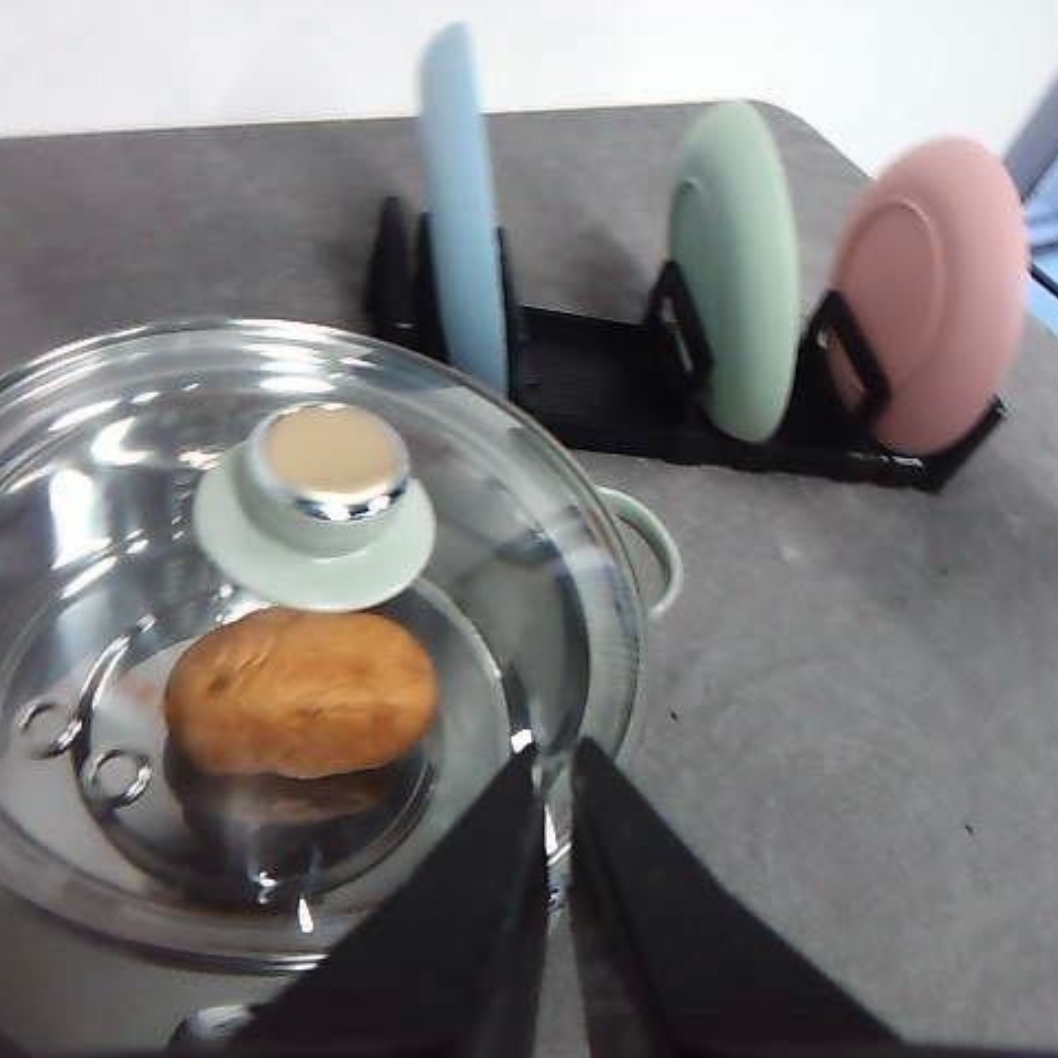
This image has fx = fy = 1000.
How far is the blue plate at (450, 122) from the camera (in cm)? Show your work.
True size ≈ 3.2 cm
Opposite edges: (430, 215), (495, 208)
Apparent size = sqrt((495 - 430)^2 + (215 - 208)^2) = 65 px
Distance from the camera = focal length * true size / apparent size = 1000 * 3.2 / 65 = 49.2 cm
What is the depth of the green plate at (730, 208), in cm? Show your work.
True size ≈ 19.4 cm
Opposite edges: (727, 104), (743, 439)
Apparent size = sqrt((743 - 727)^2 + (439 - 104)^2) = 335 px
Distance from the camera = focal length * true size / apparent size = 1000 * 19.4 / 335 = 57.9 cm
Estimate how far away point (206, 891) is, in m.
0.355
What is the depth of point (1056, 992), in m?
0.478
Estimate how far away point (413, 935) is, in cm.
8.4
